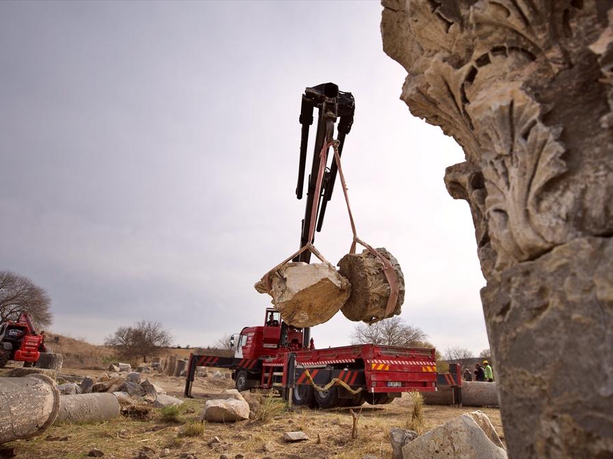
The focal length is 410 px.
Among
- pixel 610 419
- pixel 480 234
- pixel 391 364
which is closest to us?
pixel 610 419

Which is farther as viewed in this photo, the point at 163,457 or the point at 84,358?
the point at 84,358

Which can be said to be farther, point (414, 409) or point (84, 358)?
point (84, 358)

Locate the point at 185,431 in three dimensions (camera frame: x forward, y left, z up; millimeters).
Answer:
(5403, 1515, -2575)

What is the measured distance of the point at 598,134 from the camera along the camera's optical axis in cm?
122

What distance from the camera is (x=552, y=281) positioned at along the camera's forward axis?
1215mm

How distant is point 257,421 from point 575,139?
627cm

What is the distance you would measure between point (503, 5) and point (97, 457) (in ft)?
17.1

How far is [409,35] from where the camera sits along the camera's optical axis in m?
2.08

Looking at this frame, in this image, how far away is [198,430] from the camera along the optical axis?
536 cm

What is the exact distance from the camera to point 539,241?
1264 millimetres

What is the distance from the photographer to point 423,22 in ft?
5.81

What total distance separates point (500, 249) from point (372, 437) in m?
4.36

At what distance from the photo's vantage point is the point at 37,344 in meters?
18.8

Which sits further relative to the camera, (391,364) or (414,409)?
(391,364)

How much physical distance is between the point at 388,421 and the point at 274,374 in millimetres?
4024

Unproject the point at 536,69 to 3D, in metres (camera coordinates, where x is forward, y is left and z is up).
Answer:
(1.42, -0.84, 0.58)

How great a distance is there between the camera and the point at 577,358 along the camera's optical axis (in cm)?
111

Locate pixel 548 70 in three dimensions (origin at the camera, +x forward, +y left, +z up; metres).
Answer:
(1.39, -0.86, 0.57)

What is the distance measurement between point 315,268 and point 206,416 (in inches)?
159

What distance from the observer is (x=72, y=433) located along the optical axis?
5.79 meters

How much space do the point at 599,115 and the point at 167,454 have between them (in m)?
4.95

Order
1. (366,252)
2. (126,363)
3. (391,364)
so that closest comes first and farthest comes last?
1. (366,252)
2. (391,364)
3. (126,363)
